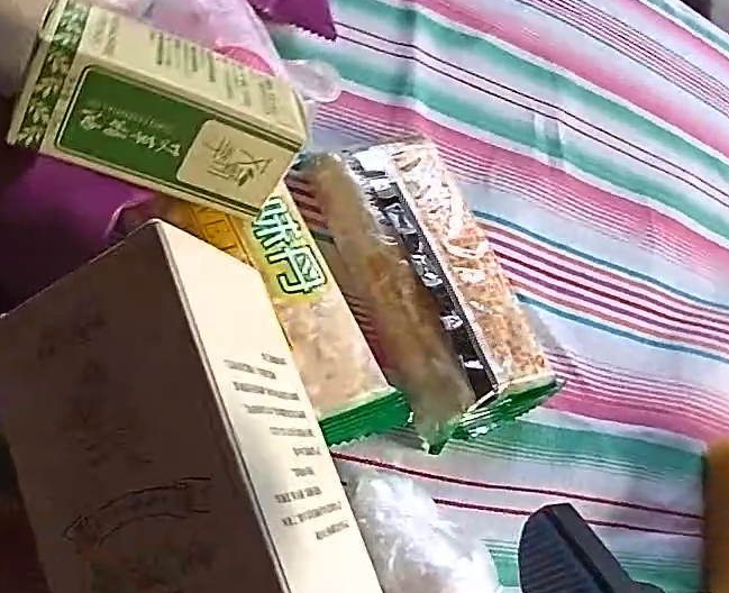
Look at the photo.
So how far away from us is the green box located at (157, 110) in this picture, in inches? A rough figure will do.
The camera is 6 inches from the green box located at (157, 110).
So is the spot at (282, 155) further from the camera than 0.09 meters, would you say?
yes
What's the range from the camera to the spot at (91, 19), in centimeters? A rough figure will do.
Looks like 15 centimeters.
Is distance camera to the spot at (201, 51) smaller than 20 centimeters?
yes
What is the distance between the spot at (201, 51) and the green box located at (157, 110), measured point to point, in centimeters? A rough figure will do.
It's about 2 centimeters.
